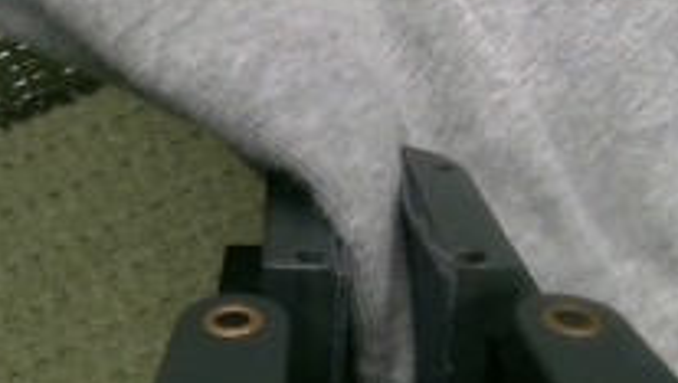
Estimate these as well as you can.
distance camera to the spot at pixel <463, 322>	8 centimetres
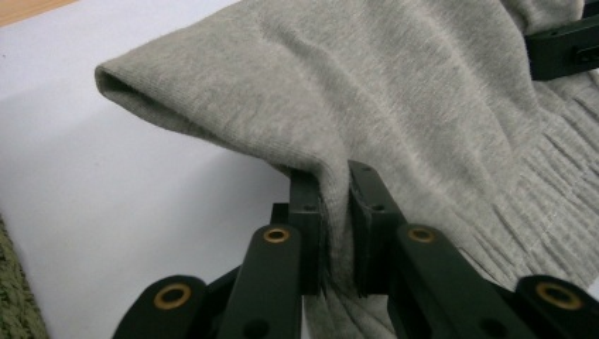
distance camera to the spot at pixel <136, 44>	25 centimetres
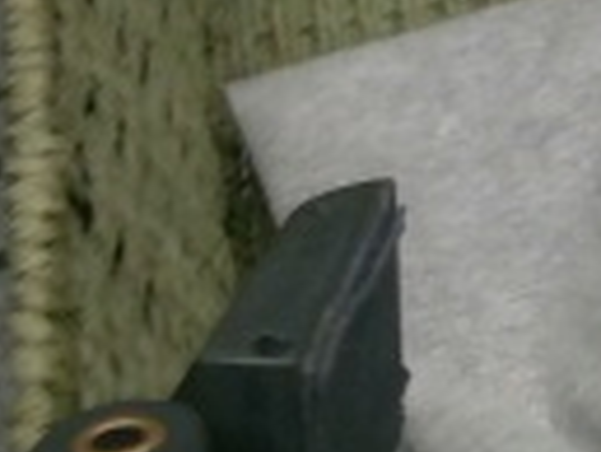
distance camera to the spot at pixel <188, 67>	23 centimetres
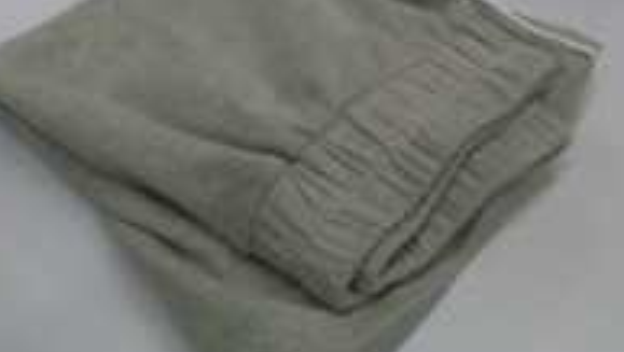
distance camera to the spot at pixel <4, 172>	27 centimetres
